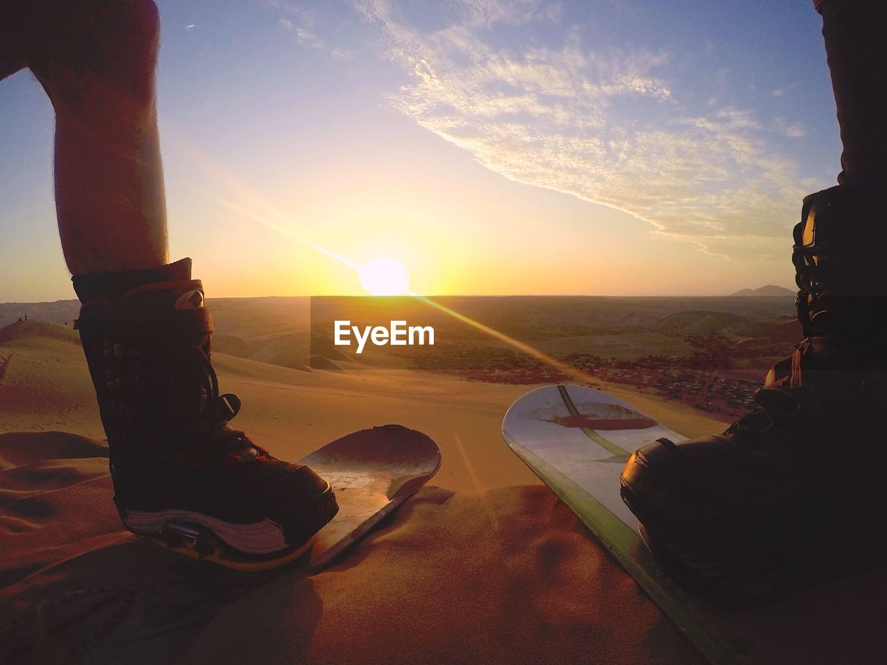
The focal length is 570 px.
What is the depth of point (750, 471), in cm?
48.3
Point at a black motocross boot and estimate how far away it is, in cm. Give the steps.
Pixel: (186, 424)
Opposite edges: (95, 275), (265, 560)
Size in pixels = √((265 - 95)² + (560 - 275)²) = 332 px
Real size ≈ 33.9 cm
Depth = focal length · real size / size in pixels = 570 · 33.9 / 332 = 58.2 cm
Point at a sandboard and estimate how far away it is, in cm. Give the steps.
Pixel: (357, 497)
Opposite edges: (178, 553), (436, 446)
Size in pixels = √((436 - 178)² + (553 - 446)²) = 279 px
Real size ≈ 40.6 cm
Depth = focal length · real size / size in pixels = 570 · 40.6 / 279 = 82.9 cm
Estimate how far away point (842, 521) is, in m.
0.472
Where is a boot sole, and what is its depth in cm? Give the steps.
Pixel: (225, 531)
Opposite edges: (124, 524), (319, 529)
Size in pixels = √((319 - 124)² + (529 - 524)²) = 195 px
Real size ≈ 19.5 cm
Depth = focal length · real size / size in pixels = 570 · 19.5 / 195 = 57.0 cm
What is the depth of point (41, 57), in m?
0.604
